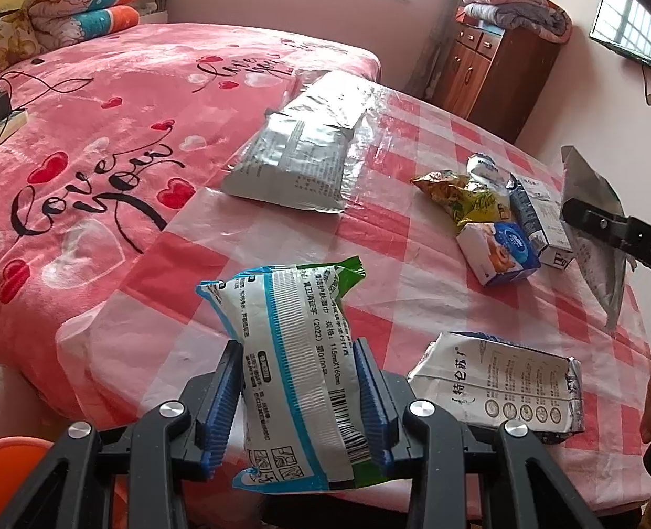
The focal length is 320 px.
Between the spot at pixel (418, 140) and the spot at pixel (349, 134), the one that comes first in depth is the spot at pixel (349, 134).
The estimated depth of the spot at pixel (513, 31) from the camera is 99.0 centimetres.
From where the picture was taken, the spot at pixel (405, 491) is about 13.3 centimetres away.
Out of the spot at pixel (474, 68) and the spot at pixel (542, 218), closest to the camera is the spot at pixel (542, 218).
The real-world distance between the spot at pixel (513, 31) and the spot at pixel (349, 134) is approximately 143.1 centimetres.
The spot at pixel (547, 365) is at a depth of 17.0 centimetres.
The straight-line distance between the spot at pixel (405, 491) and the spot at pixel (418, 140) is 38.8 centimetres.
